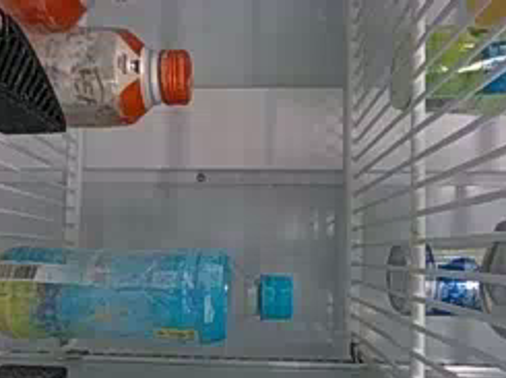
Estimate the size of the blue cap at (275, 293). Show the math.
Actual size ≈ 2.9 cm
Edges: (275, 275), (275, 319)
Size in pixels = 319 - 275 = 44 px
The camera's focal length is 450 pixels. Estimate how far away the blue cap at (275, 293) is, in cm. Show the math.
Depth = focal length * actual size / size in pixels = 450 * 2.9 / 44 = 29.7 cm
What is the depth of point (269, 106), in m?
0.454
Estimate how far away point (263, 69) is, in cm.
46.4
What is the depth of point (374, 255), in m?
0.429
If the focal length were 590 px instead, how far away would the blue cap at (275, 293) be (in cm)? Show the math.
Depth = focal length * actual size / size in pixels = 590 * 2.9 / 44 = 38.9 cm
